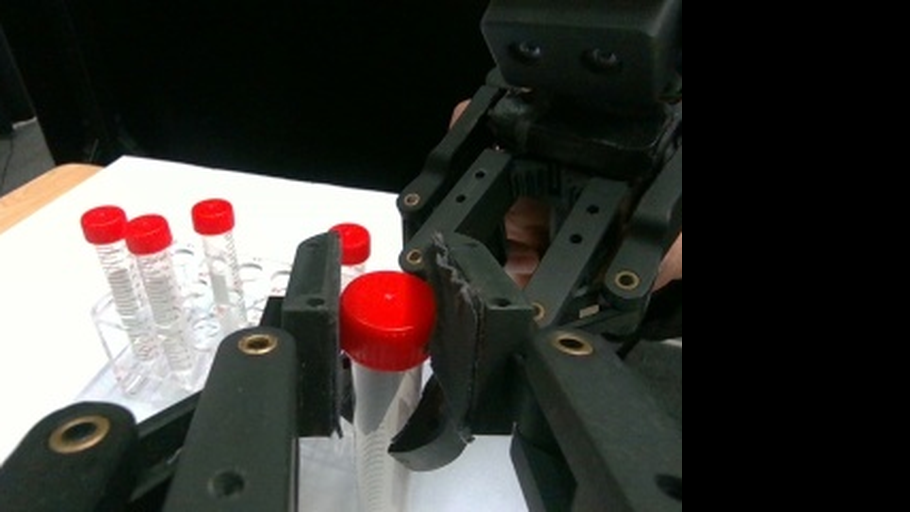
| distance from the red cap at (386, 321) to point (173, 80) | 124.9 cm. |
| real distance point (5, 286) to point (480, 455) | 38.3 cm. |
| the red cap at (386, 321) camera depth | 8.8 cm. |
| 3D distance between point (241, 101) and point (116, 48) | 40.6 cm. |
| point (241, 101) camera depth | 110.1 cm. |
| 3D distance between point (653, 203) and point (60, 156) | 158.1 cm. |
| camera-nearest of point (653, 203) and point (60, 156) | Point (653, 203). |
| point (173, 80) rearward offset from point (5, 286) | 79.0 cm. |
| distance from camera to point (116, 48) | 120.4 cm. |
